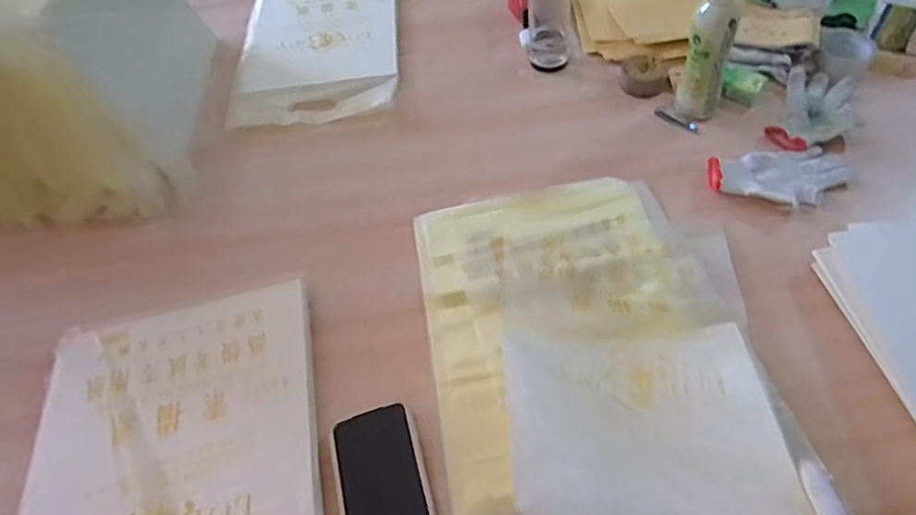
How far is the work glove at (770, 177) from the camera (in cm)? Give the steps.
Edge pixels: (706, 177), (852, 177)
True size ≈ 19.9 cm
Size in pixels = 852 - 706 = 146 px
Focal length ≈ 590 px
Distance = focal length · true size / size in pixels = 590 · 19.9 / 146 = 80.4 cm
